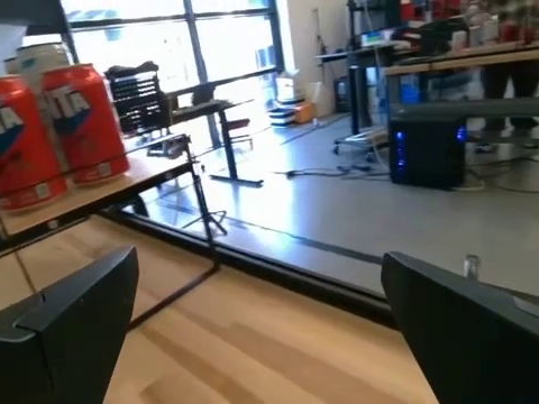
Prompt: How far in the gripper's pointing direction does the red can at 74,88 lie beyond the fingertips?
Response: That'd be 27.9 cm.

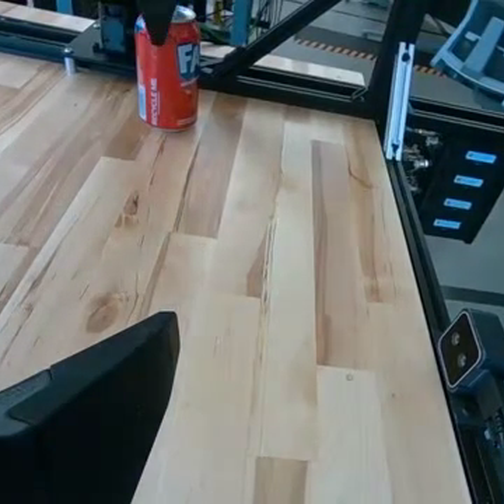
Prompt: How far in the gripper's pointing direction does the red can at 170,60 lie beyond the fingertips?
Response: That'd be 41.3 cm.

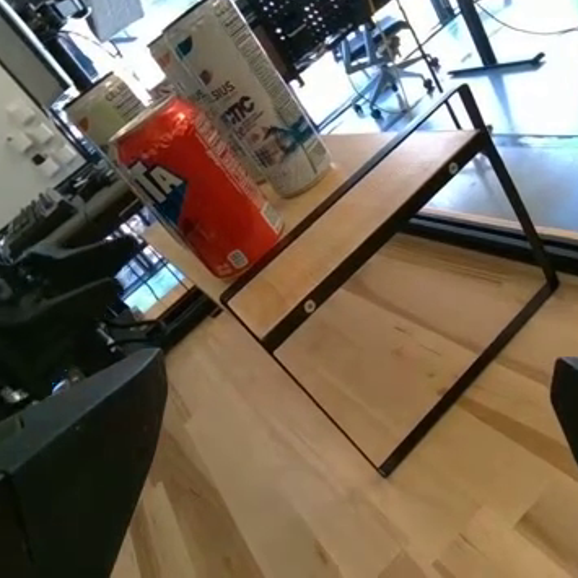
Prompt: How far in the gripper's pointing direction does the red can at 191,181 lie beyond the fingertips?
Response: That'd be 24.1 cm.

